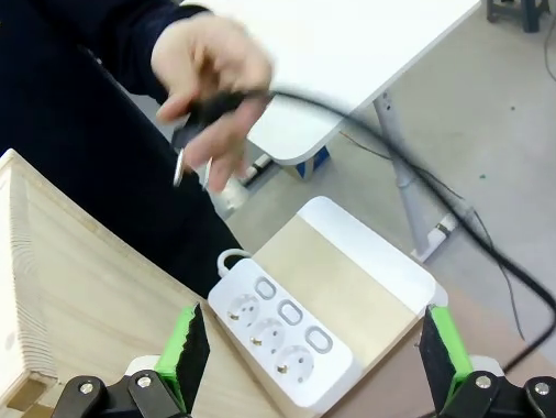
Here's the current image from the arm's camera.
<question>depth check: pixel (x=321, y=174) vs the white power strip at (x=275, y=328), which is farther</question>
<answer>pixel (x=321, y=174)</answer>
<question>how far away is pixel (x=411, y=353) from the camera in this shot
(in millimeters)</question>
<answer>387 millimeters</answer>
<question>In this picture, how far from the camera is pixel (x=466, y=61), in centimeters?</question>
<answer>191.7 centimeters</answer>
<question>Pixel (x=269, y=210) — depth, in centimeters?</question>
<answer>187.0 centimeters</answer>
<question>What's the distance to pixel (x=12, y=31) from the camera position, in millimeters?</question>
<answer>337 millimeters</answer>
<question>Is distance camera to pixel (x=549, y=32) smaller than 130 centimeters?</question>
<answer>no</answer>
